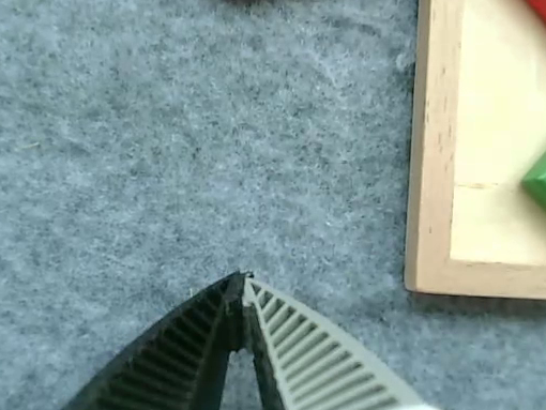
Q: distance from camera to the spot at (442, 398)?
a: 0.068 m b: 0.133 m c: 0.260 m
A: b
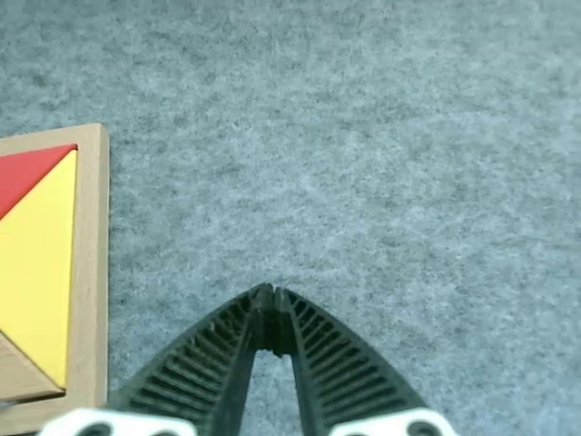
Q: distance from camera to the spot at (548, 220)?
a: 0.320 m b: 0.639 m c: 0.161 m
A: c
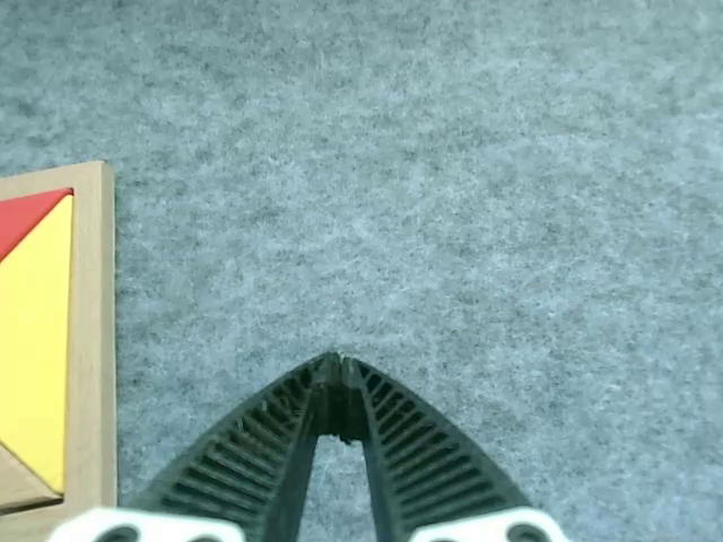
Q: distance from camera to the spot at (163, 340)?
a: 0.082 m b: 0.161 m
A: b
